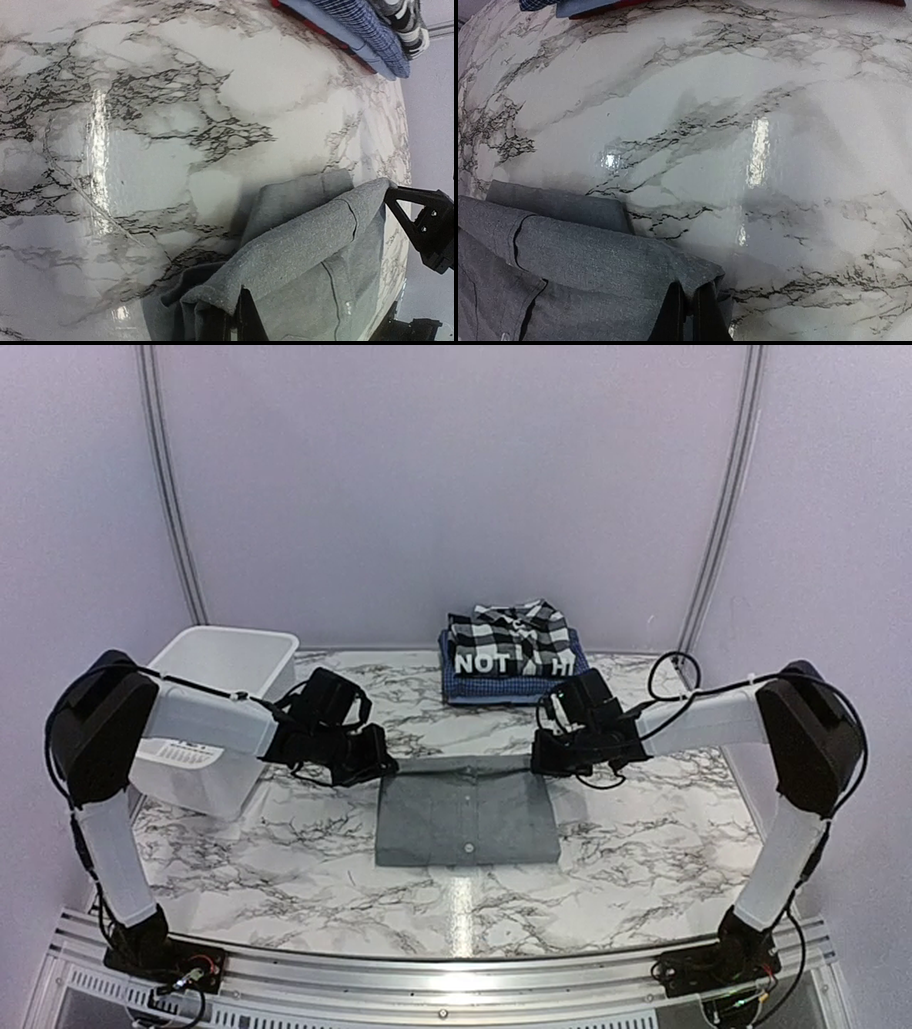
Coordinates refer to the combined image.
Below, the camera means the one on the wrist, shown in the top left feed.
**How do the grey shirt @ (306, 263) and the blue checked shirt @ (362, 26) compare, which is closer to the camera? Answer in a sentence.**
The closer one is the grey shirt.

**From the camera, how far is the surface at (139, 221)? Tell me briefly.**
Somewhere near 11.2 cm.

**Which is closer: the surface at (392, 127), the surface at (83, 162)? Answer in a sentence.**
The surface at (83, 162) is nearer.

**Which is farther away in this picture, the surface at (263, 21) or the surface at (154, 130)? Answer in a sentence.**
The surface at (263, 21) is the more distant one.

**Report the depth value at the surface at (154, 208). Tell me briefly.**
Close to 11.7 cm.

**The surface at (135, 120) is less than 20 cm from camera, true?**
yes

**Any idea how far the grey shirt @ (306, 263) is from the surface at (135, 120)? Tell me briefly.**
Around 11.9 cm.

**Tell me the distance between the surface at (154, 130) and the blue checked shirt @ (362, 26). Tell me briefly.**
Estimated: 20.1 cm.

